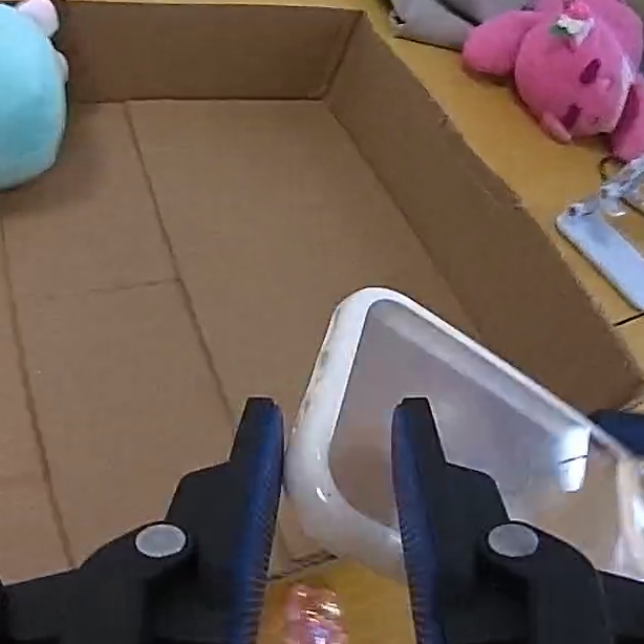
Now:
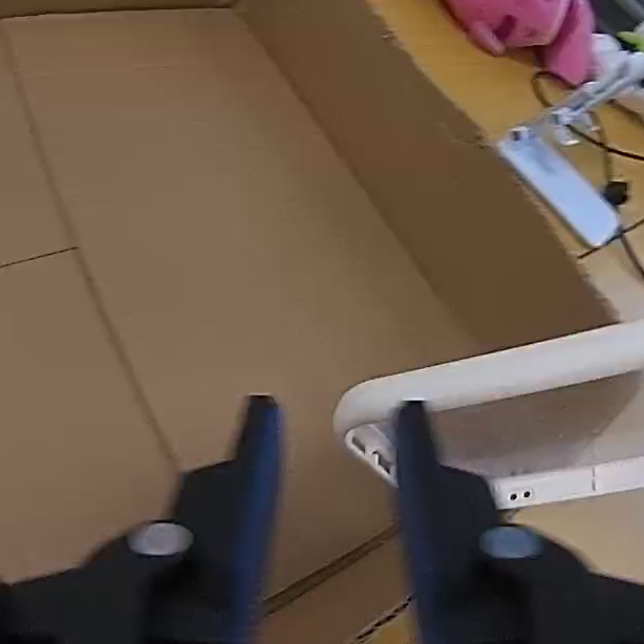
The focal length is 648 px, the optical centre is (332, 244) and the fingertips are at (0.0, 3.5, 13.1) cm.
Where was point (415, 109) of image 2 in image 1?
[466, 183]
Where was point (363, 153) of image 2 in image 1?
[426, 223]
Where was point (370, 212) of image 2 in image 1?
[432, 273]
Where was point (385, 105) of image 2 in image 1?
[442, 180]
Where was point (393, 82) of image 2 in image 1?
[448, 160]
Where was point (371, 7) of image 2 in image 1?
[432, 96]
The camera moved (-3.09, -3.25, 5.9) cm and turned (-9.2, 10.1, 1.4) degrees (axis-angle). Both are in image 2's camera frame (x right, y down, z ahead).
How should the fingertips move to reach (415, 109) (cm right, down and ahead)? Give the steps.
Same point in image 1: (466, 183)
Lens distortion: small
Corrected for the turn = (466, 183) rotated by (9.2, -10.1, -1.4) degrees = (349, 76)
Disparity in x = 349 - 415 = -66 px
Pixels from centre = 349 - 332 = 17 px
Depth = (focal length · move right - pixels from centre · move ahead) / disparity = (648 · (-3.09) - 17 · 5.9) / (-66) = (-2002.32 - 100.3) / (-66) = -2102.62 / (-66) = 31.9 cm
Right of the camera = (x - centre x) · depth / focal length = (415 - 332) · 31.9 / 648 = 4.1 cm
Down from the camera = (y - centre y) · depth / focal length = (109 - 244) · 31.9 / 648 = -6.6 cm
Offset = (right, down, depth) - fingertips = (4.1, -6.6, 31.9) - (0.0, 3.5, 13.1) = (4.1, -10.1, 18.8) cm
Would closing now pinch that exact spot? no
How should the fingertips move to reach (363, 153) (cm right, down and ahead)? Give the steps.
Same point in image 1: (426, 223)
Lens distortion: small
Corrected for the turn = (426, 223) rotated by (9.2, -10.1, -1.4) degrees = (310, 117)
Disparity in x = 310 - 363 = -53 px
Pixels from centre = 310 - 332 = -22 px
Depth = (focal length · move right - pixels from centre · move ahead) / disparity = (648 · (-3.09) - (-22) · 5.9) / (-53) = (-2002.32 - (-129.8)) / (-53) = -1872.52 / (-53) = 35.3 cm
Right of the camera = (x - centre x) · depth / focal length = (363 - 332) · 35.3 / 648 = 1.7 cm
Down from the camera = (y - centre y) · depth / focal length = (153 - 244) · 35.3 / 648 = -5.0 cm
Offset = (right, down, depth) - fingertips = (1.7, -5.0, 35.3) - (0.0, 3.5, 13.1) = (1.7, -8.5, 22.2) cm
Would closing now pinch that exact spot? no
